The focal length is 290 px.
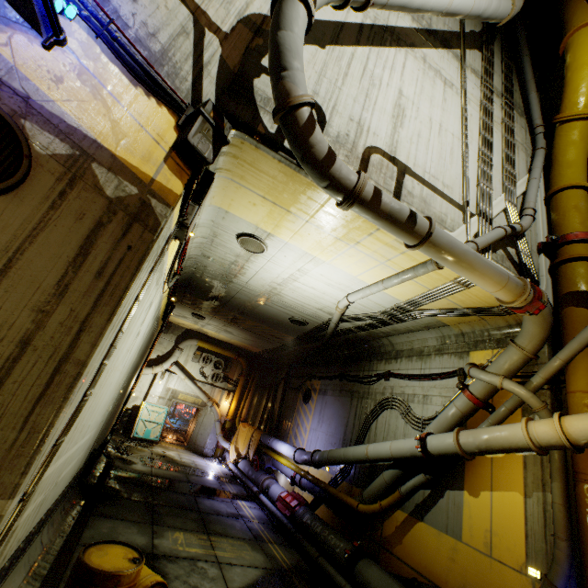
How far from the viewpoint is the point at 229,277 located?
10.2 meters

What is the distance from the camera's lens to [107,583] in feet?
11.1

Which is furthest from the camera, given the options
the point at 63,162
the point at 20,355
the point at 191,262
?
the point at 191,262

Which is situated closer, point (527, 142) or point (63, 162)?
point (63, 162)

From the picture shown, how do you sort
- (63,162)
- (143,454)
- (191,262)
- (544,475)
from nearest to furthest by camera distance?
(63,162) → (544,475) → (191,262) → (143,454)

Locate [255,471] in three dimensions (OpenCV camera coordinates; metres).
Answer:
(-1.90, 8.86, 14.66)

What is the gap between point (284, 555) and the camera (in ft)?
26.8

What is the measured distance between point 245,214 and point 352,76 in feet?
11.7

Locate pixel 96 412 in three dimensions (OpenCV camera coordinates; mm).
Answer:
(-3647, 2202, 5441)

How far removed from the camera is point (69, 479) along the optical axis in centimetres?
586

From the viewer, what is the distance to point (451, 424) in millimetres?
7281

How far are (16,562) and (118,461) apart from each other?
29.1 feet

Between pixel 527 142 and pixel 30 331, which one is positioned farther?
pixel 527 142

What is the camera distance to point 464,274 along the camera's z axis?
5.44 m

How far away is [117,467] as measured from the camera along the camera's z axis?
37.0ft

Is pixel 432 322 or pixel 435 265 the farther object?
pixel 432 322

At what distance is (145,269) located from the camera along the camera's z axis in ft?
12.4

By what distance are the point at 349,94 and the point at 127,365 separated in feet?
25.1

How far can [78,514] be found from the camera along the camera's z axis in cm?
702

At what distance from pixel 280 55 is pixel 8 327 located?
4.44 m

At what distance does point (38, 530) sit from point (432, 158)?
992 cm

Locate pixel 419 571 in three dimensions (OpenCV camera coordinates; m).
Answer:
(3.06, 6.78, 7.17)

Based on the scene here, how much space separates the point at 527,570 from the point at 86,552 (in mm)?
7468
